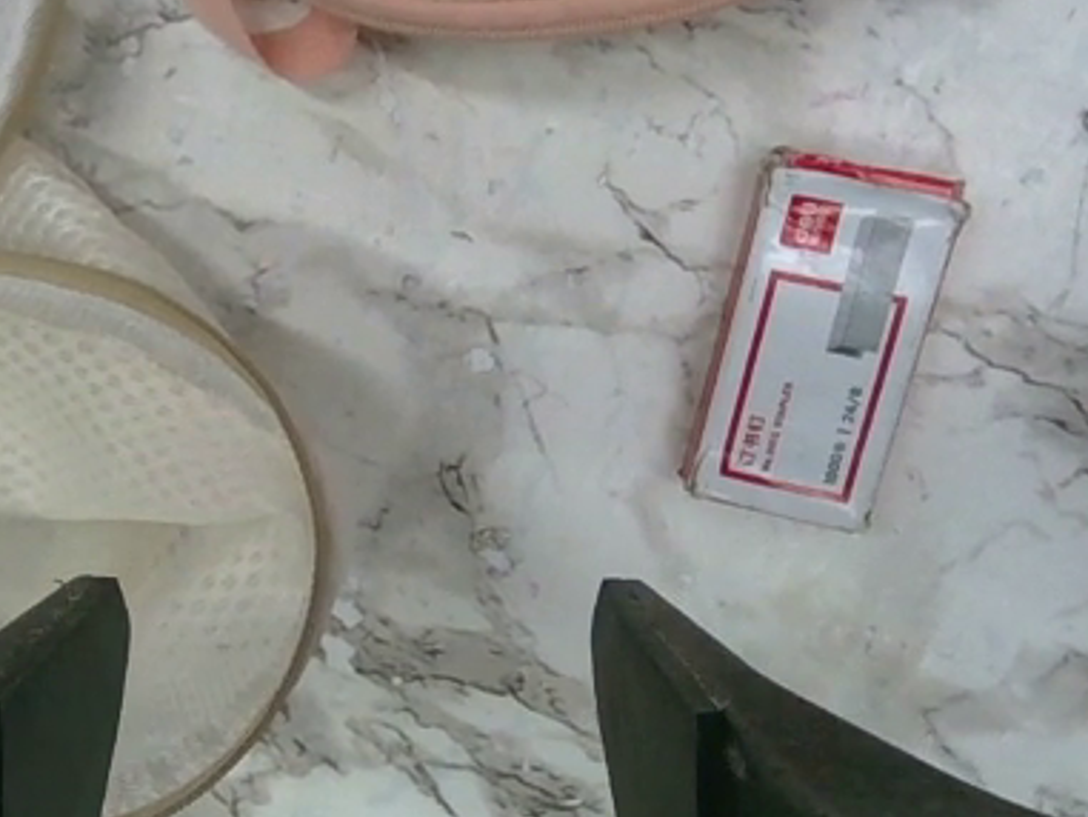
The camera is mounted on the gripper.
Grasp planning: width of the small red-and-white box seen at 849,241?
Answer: ~4cm
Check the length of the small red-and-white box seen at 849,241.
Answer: ~7cm
